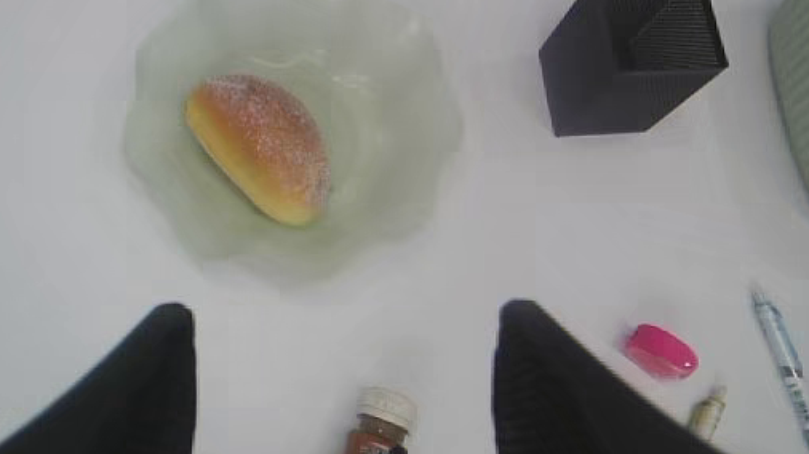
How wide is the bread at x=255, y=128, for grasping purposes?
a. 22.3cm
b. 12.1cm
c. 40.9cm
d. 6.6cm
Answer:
d
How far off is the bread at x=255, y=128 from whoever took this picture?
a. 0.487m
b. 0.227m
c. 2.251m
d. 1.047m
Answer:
a
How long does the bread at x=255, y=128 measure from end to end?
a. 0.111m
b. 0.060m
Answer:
a
